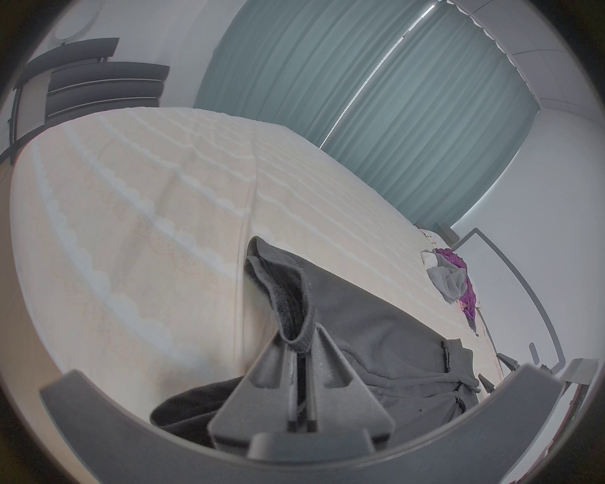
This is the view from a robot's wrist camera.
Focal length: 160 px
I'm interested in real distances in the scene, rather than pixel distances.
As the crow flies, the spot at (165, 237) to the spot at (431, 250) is 1.26 m.
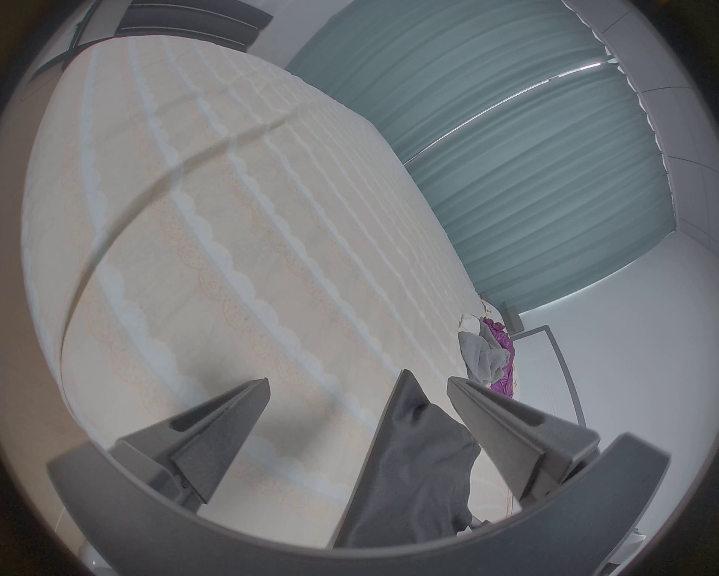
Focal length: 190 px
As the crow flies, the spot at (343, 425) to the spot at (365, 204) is 0.36 m.
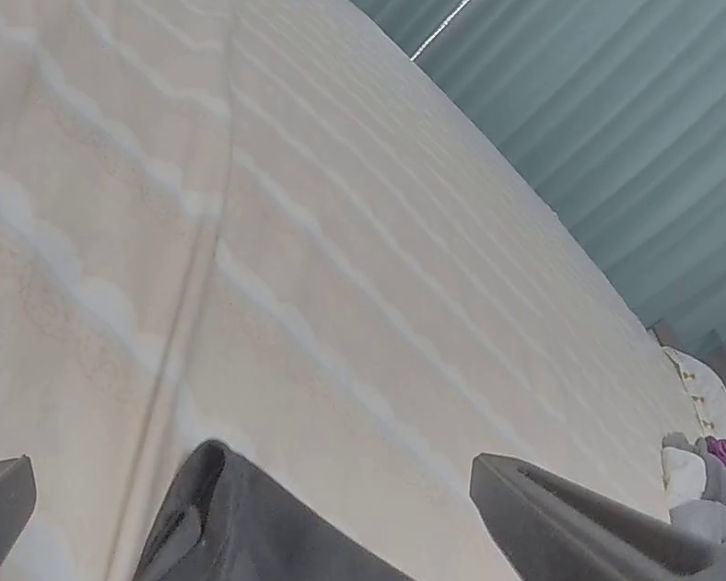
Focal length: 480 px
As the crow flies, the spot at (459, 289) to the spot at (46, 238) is 0.33 m.
